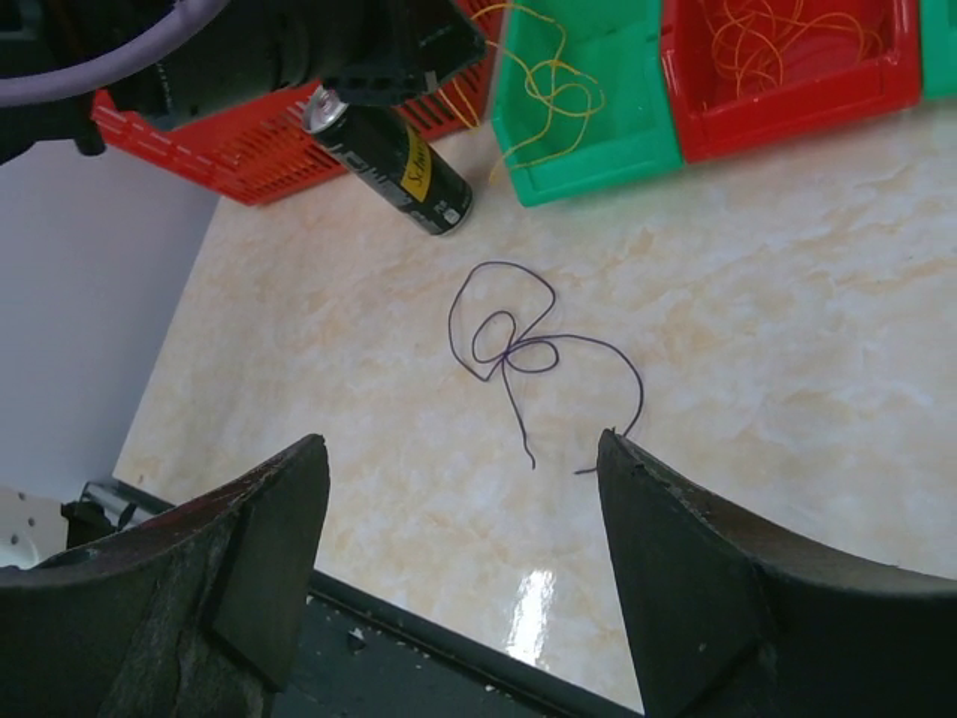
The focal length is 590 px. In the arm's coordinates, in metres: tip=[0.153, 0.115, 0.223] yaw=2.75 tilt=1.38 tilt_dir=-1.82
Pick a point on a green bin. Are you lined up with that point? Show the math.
Green bin: pixel (630, 142)
Where the gripper would land if lowered straight down: (710, 553)
Error right in the picture ≈ 0.007 m (measured in the arm's xy plane; from this camera angle, the point appears left of the landing spot)
Error up in the picture ≈ 0.246 m
Picture right, in the arm's axes = (cos(yaw), sin(yaw)) = (cos(2.75), sin(2.75)) = (-0.924, 0.382)
Picture up, in the arm's axes = (-sin(yaw), cos(yaw)) = (-0.382, -0.924)
Move = error right × picture right + error up × picture up = 0.007 × (-0.924, 0.382) + 0.246 × (-0.382, -0.924) = (-0.100, -0.225) m
Target = tip + move = (0.153, 0.115) + (-0.100, -0.225) = (0.053, -0.110) m
Length of the move = √((-0.100)² + (-0.225)²) = 0.246 m
Lined up (within 0.02 m)? 0.246 ≥ 0.02, so no
